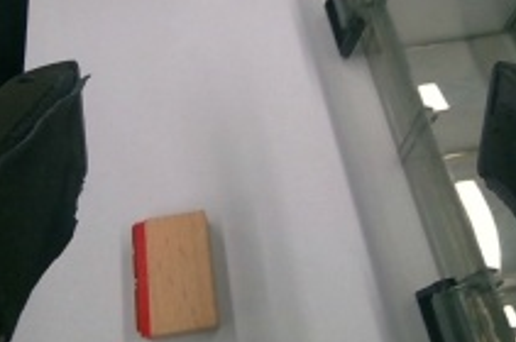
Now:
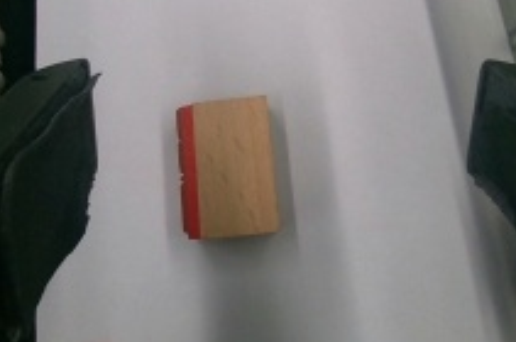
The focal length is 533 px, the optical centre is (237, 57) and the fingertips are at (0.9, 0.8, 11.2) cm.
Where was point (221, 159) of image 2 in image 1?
[168, 265]
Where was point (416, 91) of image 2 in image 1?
[330, 203]
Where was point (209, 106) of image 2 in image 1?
[158, 221]
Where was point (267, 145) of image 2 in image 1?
[206, 251]
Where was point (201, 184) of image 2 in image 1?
[152, 287]
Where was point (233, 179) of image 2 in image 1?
[178, 281]
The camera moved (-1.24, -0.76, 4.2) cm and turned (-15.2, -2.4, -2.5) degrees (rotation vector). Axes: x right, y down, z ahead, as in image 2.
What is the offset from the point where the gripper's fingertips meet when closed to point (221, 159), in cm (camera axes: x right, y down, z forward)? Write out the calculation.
Same point in image 1: (168, 265)
Lens distortion: small
Corrected for the turn = (168, 265) rotated by (15.2, 2.4, 2.5) degrees = (189, 111)
Shift in y = 111 - 159 = -48 px
Pixels from centre = 111 - 57 = 54 px
Depth = (focal length * move down - pixels from centre * move ahead) / shift = (533 * (-0.76) - 54 * 4.2) / (-48) = (-405.08 - 226.8) / (-48) = -631.88 / (-48) = 13.2 cm
Right of the camera = (x - centre x) * depth / focal length = (221 - 237) * 13.2 / 533 = -0.4 cm
Down from the camera = (y - centre y) * depth / focal length = (159 - 57) * 13.2 / 533 = 2.5 cm
Offset = (right, down, depth) - fingertips = (-0.4, 2.5, 13.2) - (0.9, 0.8, 11.2) = (-1.3, 1.7, 2.0) cm
Would the fingertips close on that exact spot? no
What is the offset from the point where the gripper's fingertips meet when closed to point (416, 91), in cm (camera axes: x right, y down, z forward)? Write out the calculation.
Same point in image 1: (330, 203)
Lens distortion: small
Corrected for the turn = (330, 203) rotated by (15.2, 2.4, 2.5) degrees = (346, 63)
Shift in x = 346 - 416 = -70 px
Pixels from centre = 346 - 237 = 109 px
Depth = (focal length * move right - pixels from centre * move ahead) / shift = (533 * (-1.24) - 109 * 4.2) / (-70) = (-660.92 - 457.8) / (-70) = -1118.72 / (-70) = 16.0 cm
Right of the camera = (x - centre x) * depth / focal length = (416 - 237) * 16.0 / 533 = 5.4 cm
Down from the camera = (y - centre y) * depth / focal length = (91 - 57) * 16.0 / 533 = 1.0 cm
Offset = (right, down, depth) - fingertips = (5.4, 1.0, 16.0) - (0.9, 0.8, 11.2) = (4.5, 0.2, 4.8) cm
Would the fingertips close on that exact spot? no
